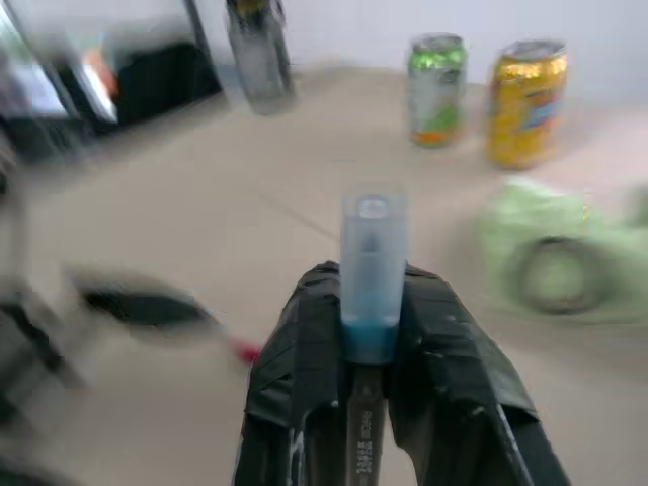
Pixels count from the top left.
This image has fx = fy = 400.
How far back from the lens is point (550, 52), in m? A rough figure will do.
0.33 meters from the camera.
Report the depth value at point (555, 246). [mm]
I'd estimate 264 millimeters.
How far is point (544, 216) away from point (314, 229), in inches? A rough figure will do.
Roughly 8 inches in a straight line.
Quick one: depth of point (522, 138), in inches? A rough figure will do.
15 inches from the camera.
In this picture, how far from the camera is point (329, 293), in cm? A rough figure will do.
Roughly 8 centimeters.
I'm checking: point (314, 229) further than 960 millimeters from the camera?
nope
